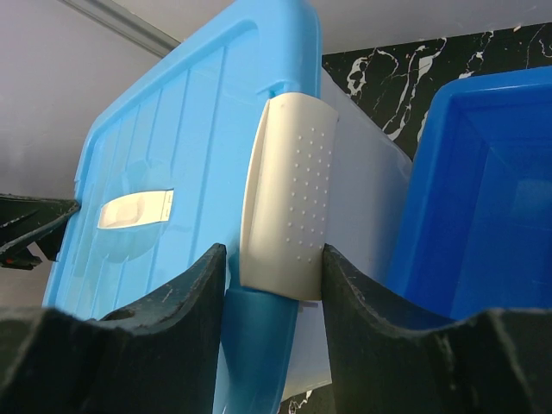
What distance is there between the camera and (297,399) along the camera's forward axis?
321mm

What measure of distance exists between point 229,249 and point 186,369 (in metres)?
0.072

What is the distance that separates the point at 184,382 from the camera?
77mm

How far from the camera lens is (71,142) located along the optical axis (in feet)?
1.587

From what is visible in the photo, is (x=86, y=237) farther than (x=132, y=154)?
Yes

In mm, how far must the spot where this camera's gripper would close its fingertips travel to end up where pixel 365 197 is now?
73

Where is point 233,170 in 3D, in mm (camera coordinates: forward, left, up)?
(161, 22, 19)

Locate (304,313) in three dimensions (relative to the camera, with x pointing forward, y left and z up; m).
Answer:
(0.141, -0.010, -0.043)

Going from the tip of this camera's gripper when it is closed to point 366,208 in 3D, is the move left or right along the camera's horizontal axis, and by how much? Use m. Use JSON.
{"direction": "right", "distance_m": 0.052}

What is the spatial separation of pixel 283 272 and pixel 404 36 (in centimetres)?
29.7

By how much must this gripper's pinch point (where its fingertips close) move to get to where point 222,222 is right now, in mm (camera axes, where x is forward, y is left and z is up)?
(8, 24, 14)

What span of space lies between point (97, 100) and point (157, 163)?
0.346 meters

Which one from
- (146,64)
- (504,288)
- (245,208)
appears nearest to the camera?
(245,208)

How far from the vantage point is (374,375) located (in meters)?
0.068

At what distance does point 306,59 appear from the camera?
0.146m

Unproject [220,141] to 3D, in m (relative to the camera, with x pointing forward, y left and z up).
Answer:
(0.175, 0.031, 0.036)

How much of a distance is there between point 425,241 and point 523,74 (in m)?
0.100

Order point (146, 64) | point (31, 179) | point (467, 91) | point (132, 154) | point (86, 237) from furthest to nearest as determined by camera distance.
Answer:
1. point (146, 64)
2. point (31, 179)
3. point (86, 237)
4. point (132, 154)
5. point (467, 91)

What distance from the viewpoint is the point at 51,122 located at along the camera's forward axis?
46.3 centimetres

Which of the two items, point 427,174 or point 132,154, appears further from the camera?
point 132,154

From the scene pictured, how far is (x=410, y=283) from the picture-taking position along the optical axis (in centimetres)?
19.1

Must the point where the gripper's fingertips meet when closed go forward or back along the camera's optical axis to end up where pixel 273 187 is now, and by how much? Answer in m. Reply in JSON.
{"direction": "back", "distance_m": 0.021}

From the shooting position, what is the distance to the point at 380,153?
0.210m

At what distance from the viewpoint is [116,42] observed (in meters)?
0.490

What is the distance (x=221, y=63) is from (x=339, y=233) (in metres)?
0.116

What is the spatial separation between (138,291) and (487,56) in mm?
315
